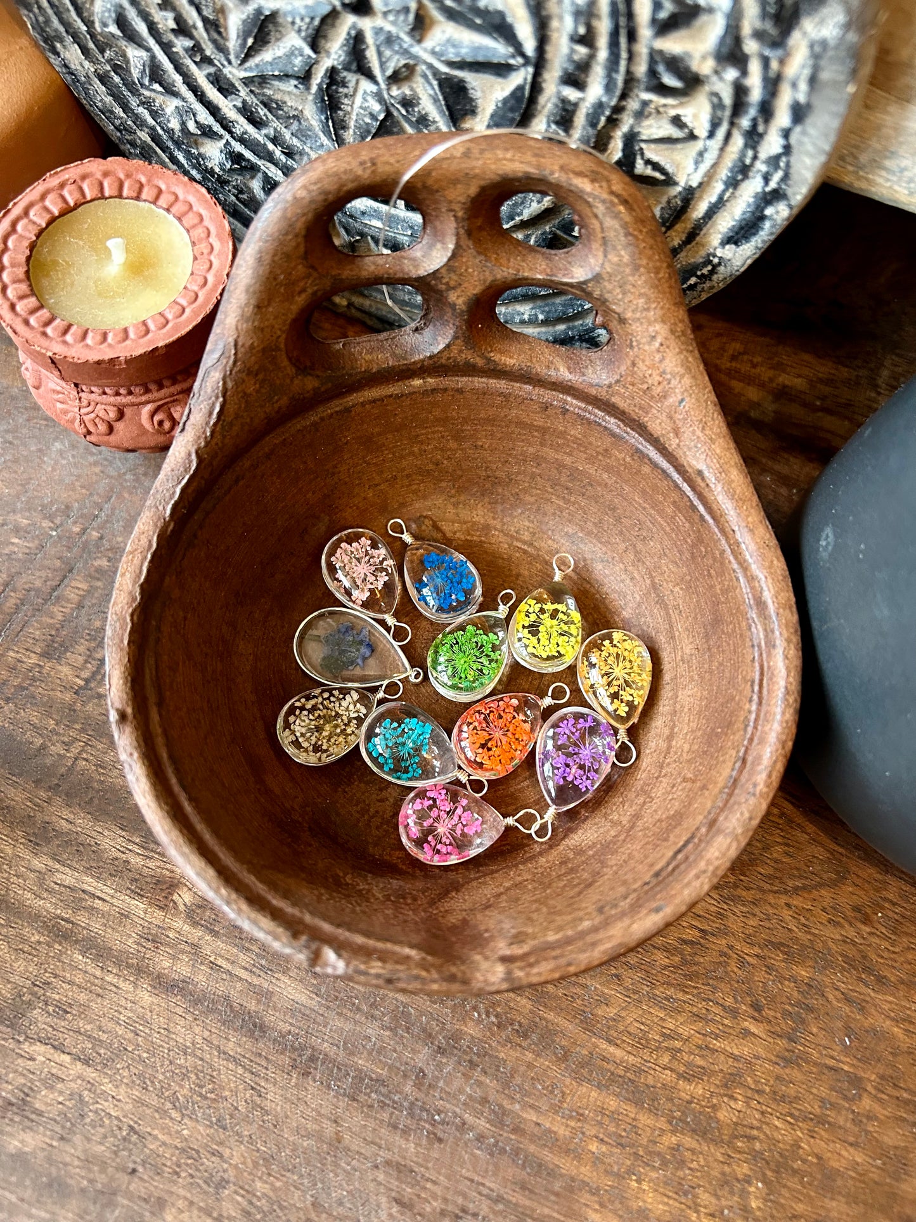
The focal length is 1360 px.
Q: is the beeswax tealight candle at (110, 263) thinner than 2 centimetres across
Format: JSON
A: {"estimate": false}
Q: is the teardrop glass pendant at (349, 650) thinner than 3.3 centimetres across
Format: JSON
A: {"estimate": true}
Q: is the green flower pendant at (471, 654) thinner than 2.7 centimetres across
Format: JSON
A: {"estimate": true}
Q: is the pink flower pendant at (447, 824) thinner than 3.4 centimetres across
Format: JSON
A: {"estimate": true}
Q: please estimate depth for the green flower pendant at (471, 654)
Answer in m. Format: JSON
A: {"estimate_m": 0.263}
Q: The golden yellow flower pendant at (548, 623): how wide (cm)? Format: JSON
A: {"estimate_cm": 1.4}
